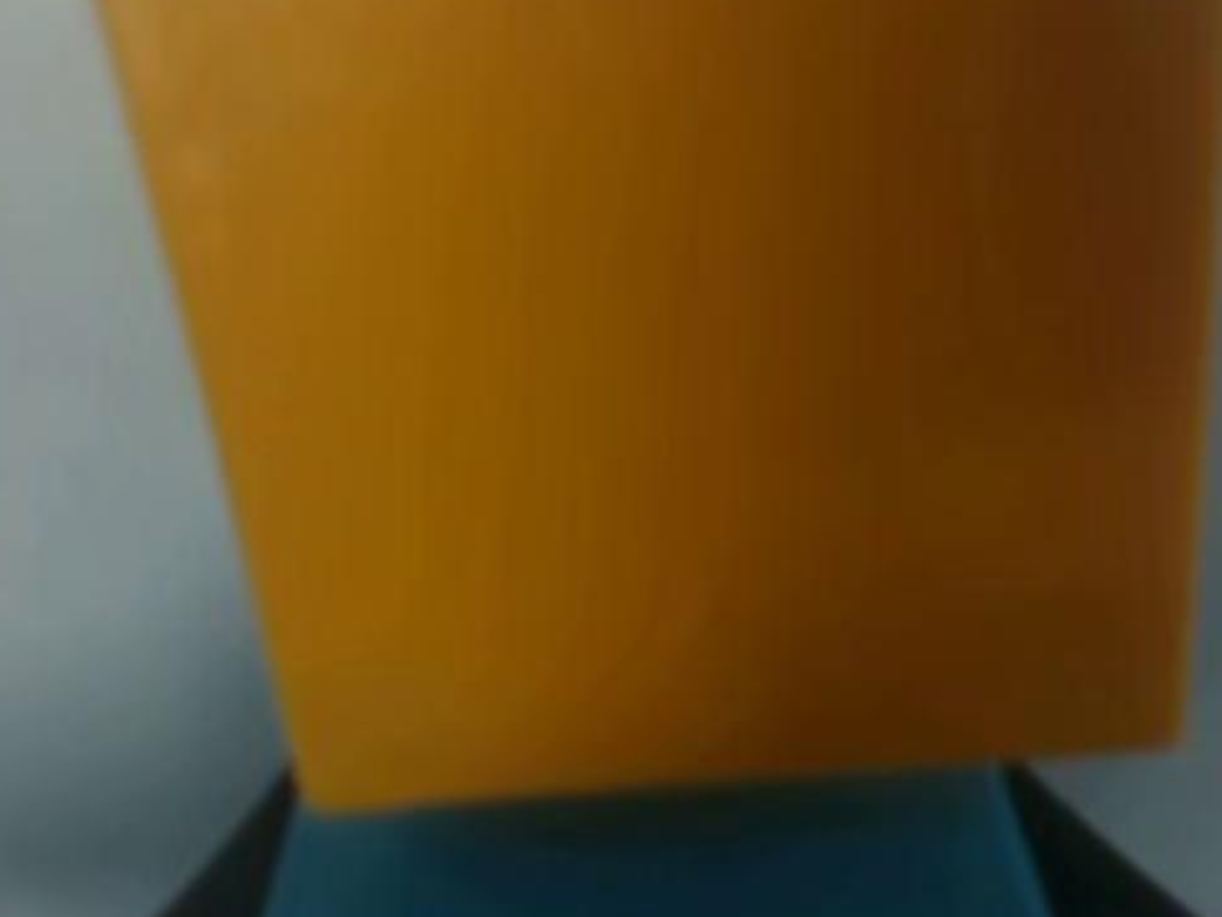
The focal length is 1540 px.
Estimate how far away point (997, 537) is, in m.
0.08
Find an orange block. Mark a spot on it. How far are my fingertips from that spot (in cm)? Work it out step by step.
Where the fingertips would meet: at (614, 804), depth ~ 12.0 cm
Orange block: at (679, 313), depth ~ 7.3 cm
Ahead = object depth - fingertip depth = 7.3 - 12.0 = -4.7 cm
Right of the fingertips ~ 0.2 cm
Down from the fingertips ~ -3.5 cm
Straight-line distance = sqrt(ahead**2 + right**2 + down**2) = sqrt((-4.7)**2 + 0.2**2 + (-3.5)**2) = 5.9 cm
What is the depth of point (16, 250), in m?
0.12
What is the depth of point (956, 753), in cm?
8.4
